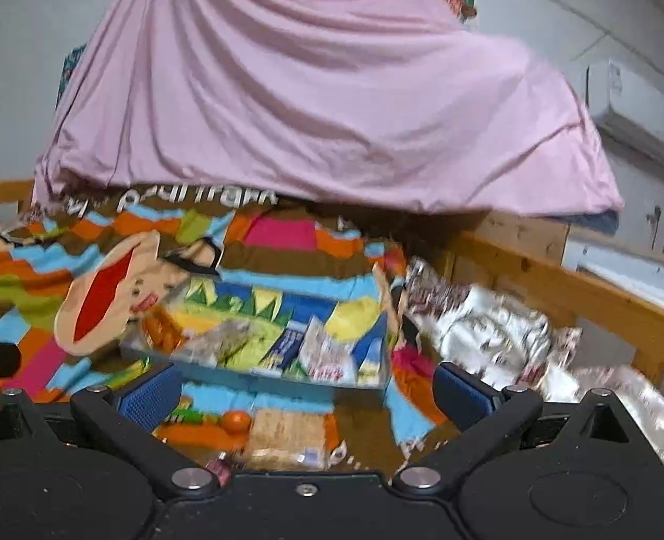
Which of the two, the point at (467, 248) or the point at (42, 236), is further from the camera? For the point at (467, 248) versus the point at (42, 236), the deeper object is the point at (467, 248).
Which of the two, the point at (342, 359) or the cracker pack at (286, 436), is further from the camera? For the point at (342, 359) versus the cracker pack at (286, 436), the deeper object is the point at (342, 359).
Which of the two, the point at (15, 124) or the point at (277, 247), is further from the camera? For the point at (15, 124) versus the point at (277, 247), the deeper object is the point at (15, 124).
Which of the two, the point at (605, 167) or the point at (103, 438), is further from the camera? For the point at (605, 167) versus the point at (103, 438), the deeper object is the point at (605, 167).
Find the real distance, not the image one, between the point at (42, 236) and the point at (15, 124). Taking depth into account, the point at (42, 236) and the point at (15, 124) are 86.5 centimeters apart.
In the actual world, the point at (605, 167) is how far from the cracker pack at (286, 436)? From the point at (605, 167) to the cracker pack at (286, 436) it is 92.4 centimeters.
